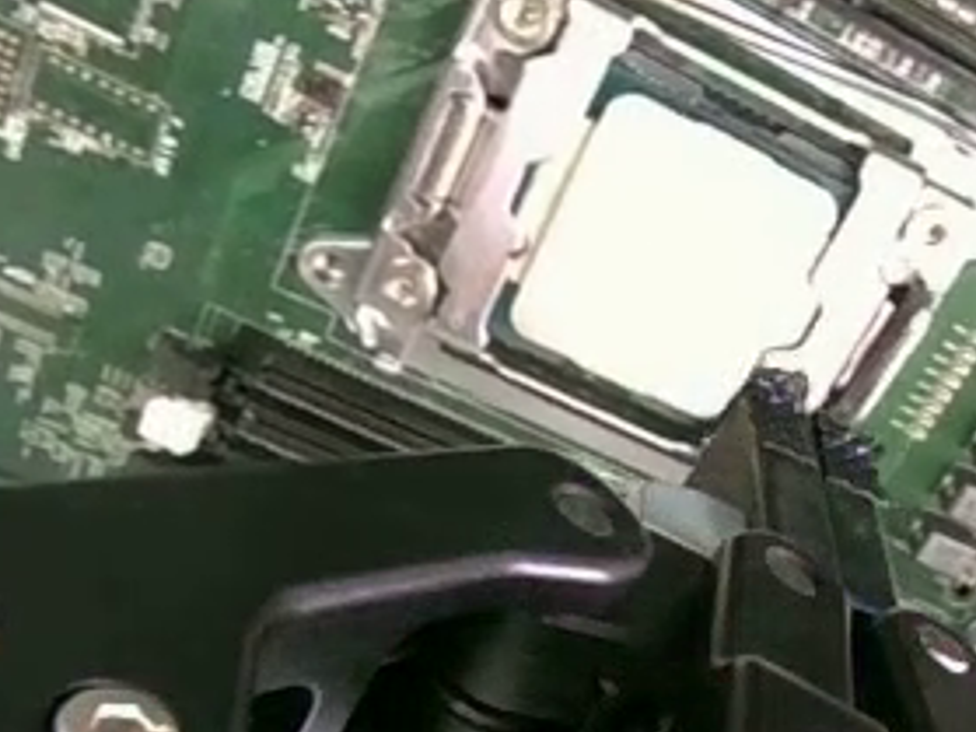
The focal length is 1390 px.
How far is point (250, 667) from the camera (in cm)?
8.0
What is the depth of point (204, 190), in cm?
21.7
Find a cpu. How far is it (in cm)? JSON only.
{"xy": [666, 260], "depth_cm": 21.4}
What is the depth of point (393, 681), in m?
0.108
